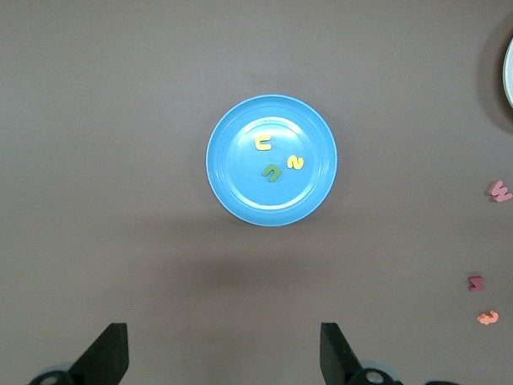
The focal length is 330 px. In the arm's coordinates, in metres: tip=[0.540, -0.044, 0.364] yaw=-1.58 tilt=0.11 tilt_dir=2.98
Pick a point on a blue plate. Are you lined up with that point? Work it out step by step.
Blue plate: at (261, 177)
Going straight down, the gripper lands at: (243, 200)
Gap right in the picture ~ 0.029 m
Gap up in the picture ~ 0.035 m
Picture right, in the arm's axes = (cos(yaw), sin(yaw)) = (cos(-1.58), sin(-1.58)) = (-0.009, -1.000)
Picture up, in the arm's axes = (-sin(yaw), cos(yaw)) = (1.000, -0.009)
Move = gap right * picture right + gap up * picture up = 0.029 * (-0.009, -1.000) + 0.035 * (1.000, -0.009) = (0.035, -0.029) m
Goal = tip + move = (0.540, -0.044) + (0.035, -0.029) = (0.575, -0.073) m
Distance to move = sqrt(0.035**2 + (-0.029)**2) = 0.045 m
Lined up (within 0.02 m)? 0.045 >= 0.02, so no
